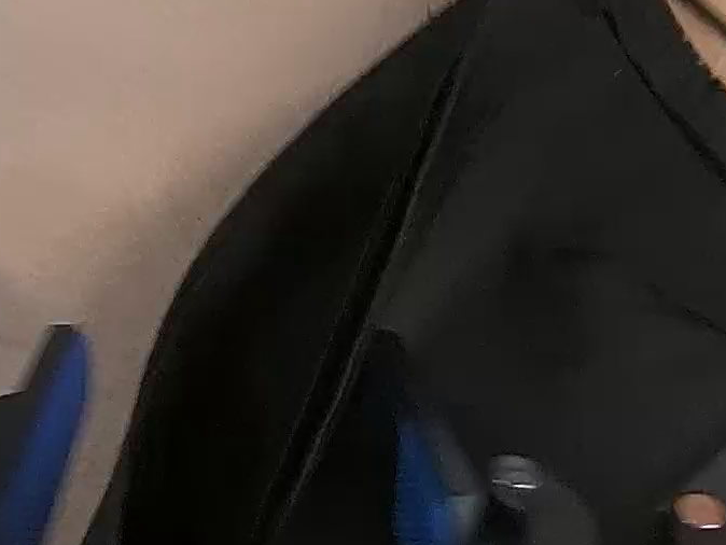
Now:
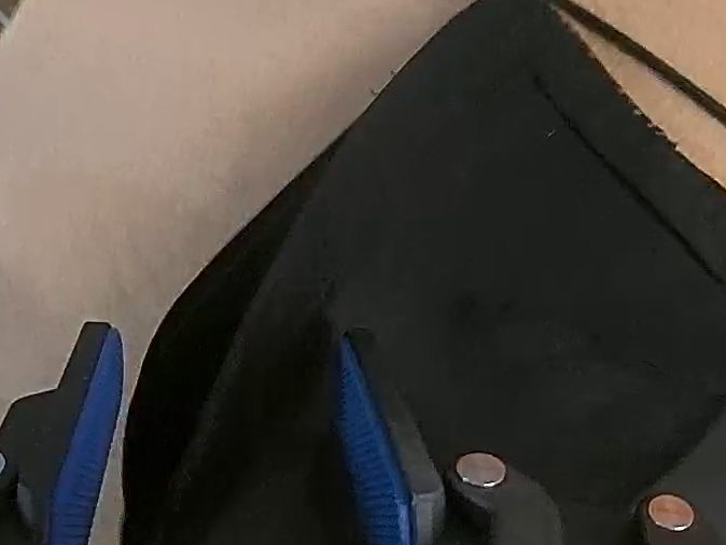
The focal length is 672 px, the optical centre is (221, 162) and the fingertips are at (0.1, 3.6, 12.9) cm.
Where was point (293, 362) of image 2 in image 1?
[337, 305]
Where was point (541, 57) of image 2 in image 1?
out of view
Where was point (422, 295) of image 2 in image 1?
[479, 237]
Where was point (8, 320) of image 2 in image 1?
out of view
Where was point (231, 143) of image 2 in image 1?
[267, 57]
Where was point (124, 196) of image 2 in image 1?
[141, 117]
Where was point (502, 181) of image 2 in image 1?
[566, 119]
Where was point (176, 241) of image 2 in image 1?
[205, 160]
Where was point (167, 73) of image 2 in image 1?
out of view
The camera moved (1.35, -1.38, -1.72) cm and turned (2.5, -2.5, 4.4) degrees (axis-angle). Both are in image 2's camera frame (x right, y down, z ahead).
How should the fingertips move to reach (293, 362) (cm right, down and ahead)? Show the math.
In image 1: (337, 305)
Lens distortion: small
Corrected for the turn = (337, 305) rotated by (-2.5, 2.5, -4.4) degrees = (381, 327)
Disparity in x = 381 - 293 = 88 px
Pixels from centre = 381 - 221 = 160 px
Depth = (focal length * move right - pixels from centre * move ahead) / disparity = (672 * 1.35 - 160 * (-1.72)) / 88 = (907.2 - (-275.2)) / 88 = 1182.4 / 88 = 13.4 cm
Right of the camera = (x - centre x) * depth / focal length = (293 - 221) * 13.4 / 672 = 1.4 cm
Down from the camera = (y - centre y) * depth / focal length = (362 - 162) * 13.4 / 672 = 4.0 cm
Offset = (right, down, depth) - fingertips = (1.4, 4.0, 13.4) - (0.1, 3.6, 12.9) = (1.3, 0.4, 0.5) cm
Between the fingers? yes
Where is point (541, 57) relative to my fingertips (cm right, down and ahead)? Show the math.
In image 1: out of view, so can't triangulate
Depth ~ 14.7 cm
Right of the camera ~ 7.7 cm
Down from the camera ~ -2.5 cm
Offset = (right, down, depth) - fingertips = (7.7, -2.5, 14.7) - (0.1, 3.6, 12.9) = (7.6, -6.1, 1.8) cm
Between the fingers? no
